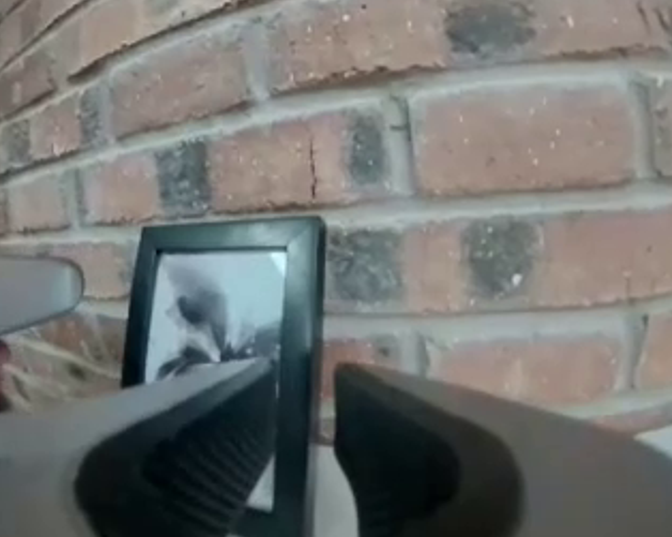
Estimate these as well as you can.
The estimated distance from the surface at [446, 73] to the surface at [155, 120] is 16.4cm.
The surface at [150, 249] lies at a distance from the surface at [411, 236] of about 14.0cm.
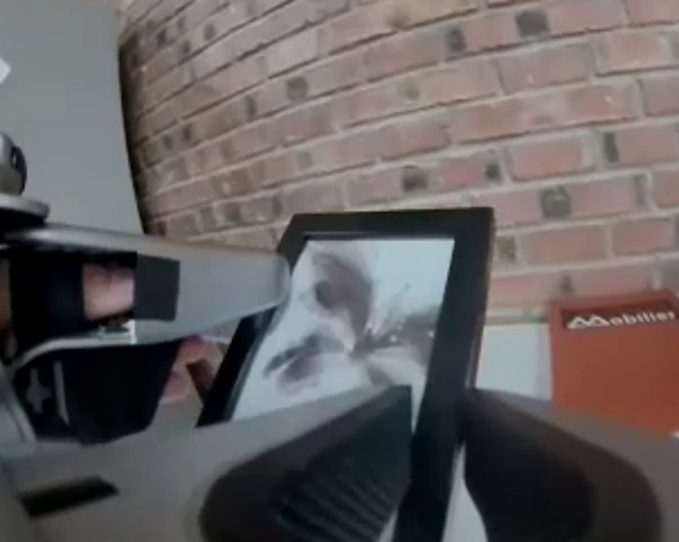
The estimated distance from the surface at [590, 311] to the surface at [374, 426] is 36.5cm.
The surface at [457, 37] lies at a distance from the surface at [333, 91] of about 19.7cm.
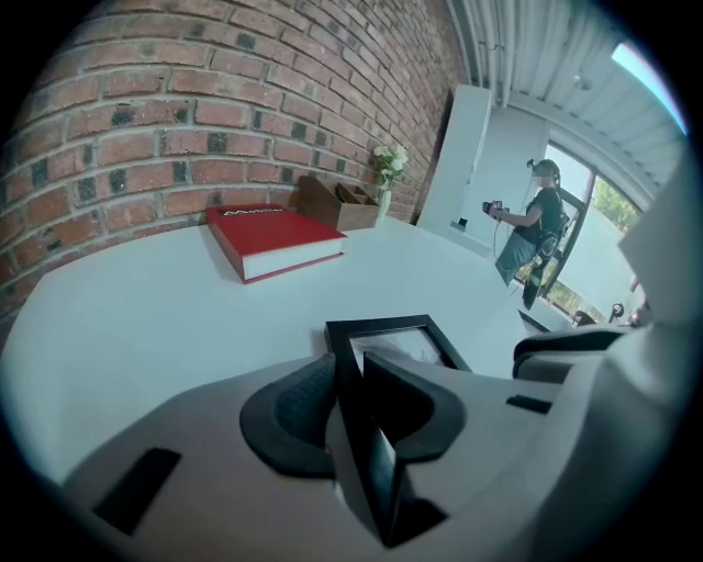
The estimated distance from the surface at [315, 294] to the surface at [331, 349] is 6.9cm.
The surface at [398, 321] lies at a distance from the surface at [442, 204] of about 128.9cm.
